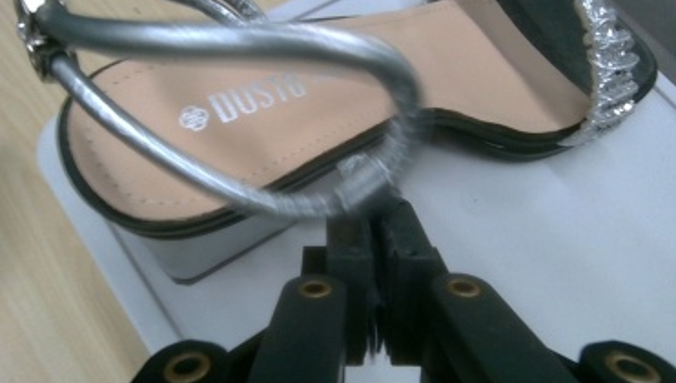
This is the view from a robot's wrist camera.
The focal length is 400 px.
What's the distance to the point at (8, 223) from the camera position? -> 28.8 centimeters
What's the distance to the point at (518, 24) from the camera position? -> 18.2 centimeters
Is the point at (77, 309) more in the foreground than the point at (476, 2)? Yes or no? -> no
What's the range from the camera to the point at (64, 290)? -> 27.9 centimeters
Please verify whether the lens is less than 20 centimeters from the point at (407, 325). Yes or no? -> yes
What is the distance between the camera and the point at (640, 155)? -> 19.0 centimeters
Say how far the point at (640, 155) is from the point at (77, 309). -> 35.6 centimeters
